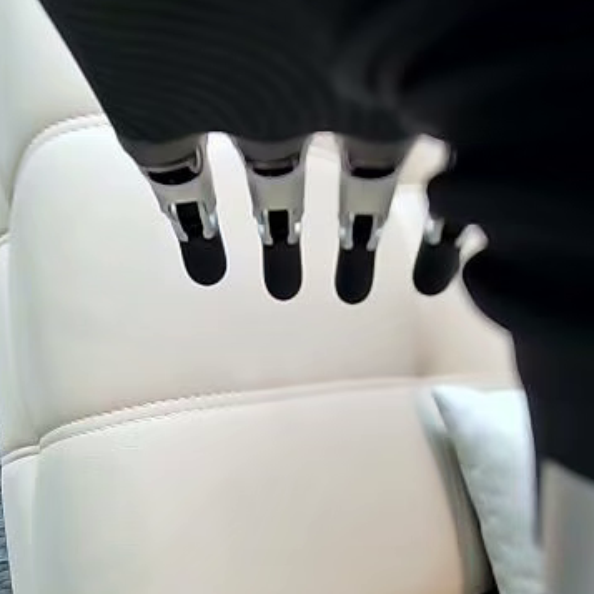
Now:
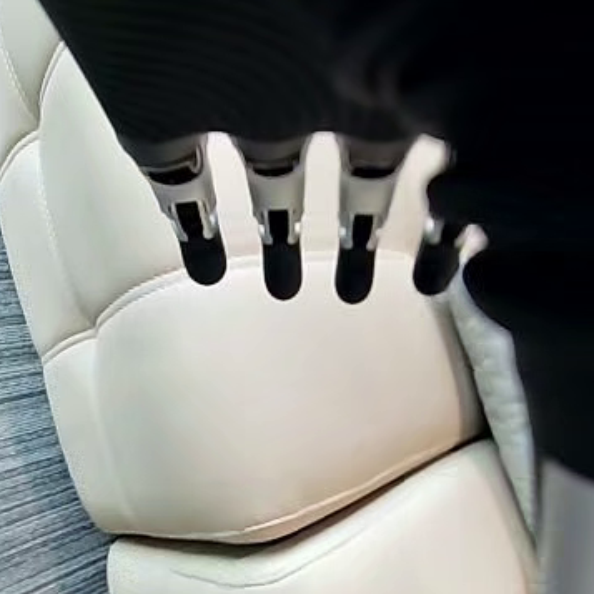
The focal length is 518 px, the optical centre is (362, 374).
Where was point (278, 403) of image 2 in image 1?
[213, 582]
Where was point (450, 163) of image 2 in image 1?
on the gripper
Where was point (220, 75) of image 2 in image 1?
on the gripper
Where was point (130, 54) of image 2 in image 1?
on the gripper
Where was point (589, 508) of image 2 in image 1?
on the gripper
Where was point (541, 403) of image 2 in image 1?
on the gripper
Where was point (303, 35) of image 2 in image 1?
on the gripper
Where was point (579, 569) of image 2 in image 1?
on the gripper
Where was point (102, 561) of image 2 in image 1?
out of view
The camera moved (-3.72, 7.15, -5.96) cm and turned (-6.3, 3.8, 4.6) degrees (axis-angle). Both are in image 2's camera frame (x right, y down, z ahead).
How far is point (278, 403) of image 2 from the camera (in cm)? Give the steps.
In image 1: (213, 582)
Lens distortion: small
Corrected for the turn = (213, 582) rotated by (6.3, -3.8, -4.6) degrees = (196, 534)
Disparity in y = 534 - 403 = 131 px
Pixels from centre = 534 - 374 = 160 px
Depth = (focal length · move down - pixels from centre · move ahead) / disparity = (518 · 7.15 - 160 · (-5.96)) / 131 = (3703.7 - (-953.6)) / 131 = 4657.3 / 131 = 35.6 cm
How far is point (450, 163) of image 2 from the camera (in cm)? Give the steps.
In image 1: it moves with the camera, so can't triangulate
Estimated depth ≈ 6.2 cm
